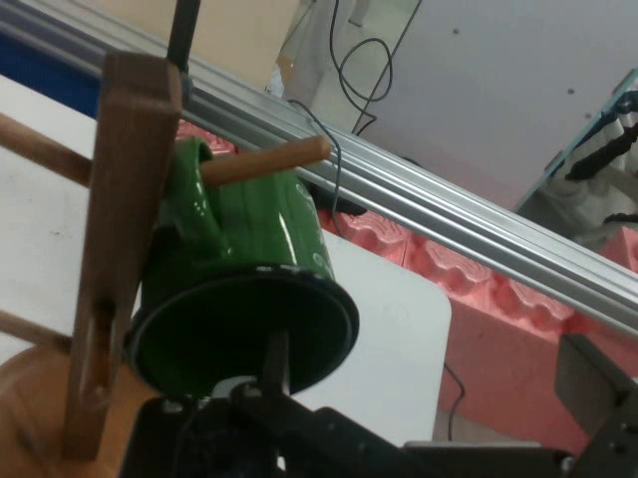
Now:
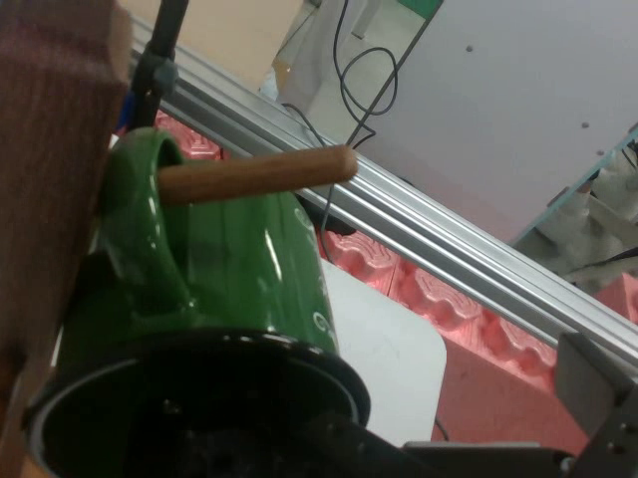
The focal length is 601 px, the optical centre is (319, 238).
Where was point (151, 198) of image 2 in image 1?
[197, 183]
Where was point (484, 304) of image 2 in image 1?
[491, 266]
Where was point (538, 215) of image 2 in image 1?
[537, 180]
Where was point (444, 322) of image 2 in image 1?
[456, 287]
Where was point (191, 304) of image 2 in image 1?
[229, 250]
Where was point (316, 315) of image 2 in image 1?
[315, 254]
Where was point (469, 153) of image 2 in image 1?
[465, 128]
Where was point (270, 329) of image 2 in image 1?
[283, 262]
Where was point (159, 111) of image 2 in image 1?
[180, 118]
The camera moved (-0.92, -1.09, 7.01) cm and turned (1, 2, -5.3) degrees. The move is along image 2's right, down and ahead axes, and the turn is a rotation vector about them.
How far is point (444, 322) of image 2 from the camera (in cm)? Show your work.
Match in image 1: (456, 287)
Lens distortion: small
With the camera's turn undone = (456, 287) rotated by (-1, -2, 5.3) degrees = (429, 309)
Disparity in x = 429 − 444 = -15 px
Pixels from centre = 429 − 319 = 110 px
Depth = (focal length × move right − pixels from centre × move ahead) / disparity = (601 × (-0.92) − 110 × 7.01) / (-15) = (-552.92 − 771.1) / (-15) = -1324.02 / (-15) = 88.3 cm
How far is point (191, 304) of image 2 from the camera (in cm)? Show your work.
Match in image 1: (229, 250)
Lens distortion: small
With the camera's turn undone = (229, 250) rotated by (-1, -2, 5.3) degrees = (206, 251)
Disparity in y = 251 − 304 = -53 px
Pixels from centre = 251 − 238 = 13 px
Depth = (focal length × move down − pixels from centre × move ahead) / disparity = (601 × (-1.09) − 13 × 7.01) / (-53) = (-655.09 − 91.13) / (-53) = -746.22 / (-53) = 14.1 cm
